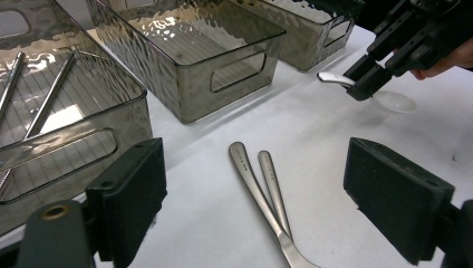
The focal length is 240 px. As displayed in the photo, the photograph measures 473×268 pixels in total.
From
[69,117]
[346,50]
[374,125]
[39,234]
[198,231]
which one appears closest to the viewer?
[39,234]

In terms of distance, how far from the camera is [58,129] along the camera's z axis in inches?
6.19

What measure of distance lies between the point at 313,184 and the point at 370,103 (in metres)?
0.179

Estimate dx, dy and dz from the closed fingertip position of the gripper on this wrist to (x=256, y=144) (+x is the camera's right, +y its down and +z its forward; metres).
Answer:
(0.012, 0.004, 0.154)

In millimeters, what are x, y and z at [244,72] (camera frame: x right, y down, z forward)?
(12, -88, 342)

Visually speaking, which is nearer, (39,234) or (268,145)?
(39,234)

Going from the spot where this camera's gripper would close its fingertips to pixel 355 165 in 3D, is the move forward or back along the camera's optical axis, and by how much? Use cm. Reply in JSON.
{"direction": "back", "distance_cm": 2.8}

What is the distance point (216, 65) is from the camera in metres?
0.242

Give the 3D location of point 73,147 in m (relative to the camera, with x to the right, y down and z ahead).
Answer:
(-0.160, 0.013, 0.236)

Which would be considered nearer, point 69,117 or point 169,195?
point 169,195

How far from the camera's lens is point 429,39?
0.205m

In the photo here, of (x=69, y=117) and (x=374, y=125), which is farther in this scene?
(x=374, y=125)

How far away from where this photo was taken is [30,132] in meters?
0.242

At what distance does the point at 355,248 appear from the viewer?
20.2 centimetres

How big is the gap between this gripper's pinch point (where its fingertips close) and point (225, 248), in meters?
0.115

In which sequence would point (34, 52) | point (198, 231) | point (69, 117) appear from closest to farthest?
1. point (198, 231)
2. point (69, 117)
3. point (34, 52)

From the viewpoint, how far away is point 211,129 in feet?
0.906

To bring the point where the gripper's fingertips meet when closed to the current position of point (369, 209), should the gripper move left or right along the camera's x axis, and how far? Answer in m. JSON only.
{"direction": "right", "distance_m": 0.034}

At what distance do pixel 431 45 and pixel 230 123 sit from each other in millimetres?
201

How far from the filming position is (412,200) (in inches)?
2.51

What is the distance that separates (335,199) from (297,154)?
5.9cm

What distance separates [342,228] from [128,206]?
20.1 centimetres

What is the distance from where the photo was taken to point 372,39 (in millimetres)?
486

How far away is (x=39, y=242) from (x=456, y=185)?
1.141ft

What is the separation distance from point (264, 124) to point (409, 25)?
0.589 feet

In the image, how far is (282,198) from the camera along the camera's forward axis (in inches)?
8.92

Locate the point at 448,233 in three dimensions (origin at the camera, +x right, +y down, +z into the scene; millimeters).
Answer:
(51, 24, 58)
